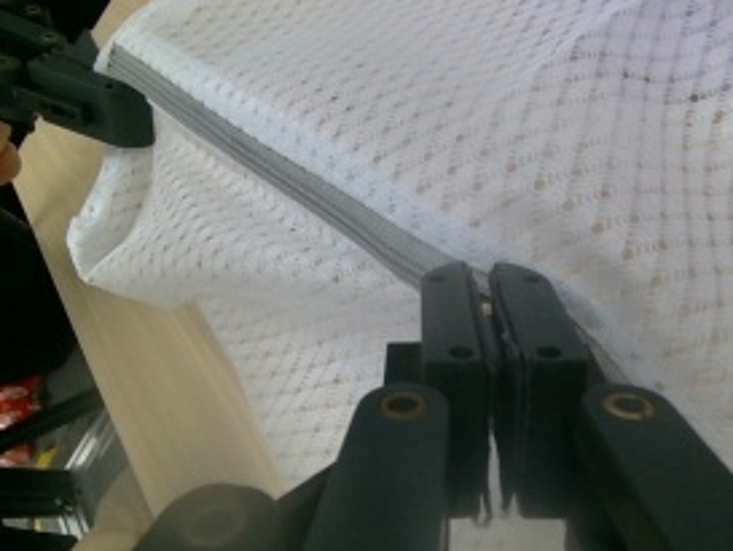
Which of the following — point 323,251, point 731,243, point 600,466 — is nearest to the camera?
point 600,466

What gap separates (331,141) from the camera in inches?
5.73

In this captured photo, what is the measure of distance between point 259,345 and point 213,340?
0.07m

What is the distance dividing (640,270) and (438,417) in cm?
6.3

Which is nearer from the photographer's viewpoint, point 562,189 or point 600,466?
point 600,466

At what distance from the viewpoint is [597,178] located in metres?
0.13

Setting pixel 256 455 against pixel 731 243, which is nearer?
pixel 731 243

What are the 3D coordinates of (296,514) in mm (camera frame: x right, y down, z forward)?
(-7, 25, 61)

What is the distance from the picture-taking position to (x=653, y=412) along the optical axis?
0.06m

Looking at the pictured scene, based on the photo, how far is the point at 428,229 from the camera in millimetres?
126

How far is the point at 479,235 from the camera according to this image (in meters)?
0.12

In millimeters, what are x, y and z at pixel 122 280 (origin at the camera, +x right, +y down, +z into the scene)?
(-82, 2, 206)

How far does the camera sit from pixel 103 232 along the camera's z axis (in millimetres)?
206

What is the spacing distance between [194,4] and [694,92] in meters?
0.16

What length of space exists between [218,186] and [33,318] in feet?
4.29

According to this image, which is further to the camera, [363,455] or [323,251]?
[323,251]

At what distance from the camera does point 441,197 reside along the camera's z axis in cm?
12.5

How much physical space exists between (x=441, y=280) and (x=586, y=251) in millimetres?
34

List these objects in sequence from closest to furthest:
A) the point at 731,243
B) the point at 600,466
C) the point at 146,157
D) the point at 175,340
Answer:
the point at 600,466, the point at 731,243, the point at 146,157, the point at 175,340

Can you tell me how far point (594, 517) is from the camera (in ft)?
0.22

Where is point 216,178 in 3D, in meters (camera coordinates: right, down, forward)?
(-0.047, -0.031, 0.191)

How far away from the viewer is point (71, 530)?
56.45 inches

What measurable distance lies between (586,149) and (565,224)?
0.088ft
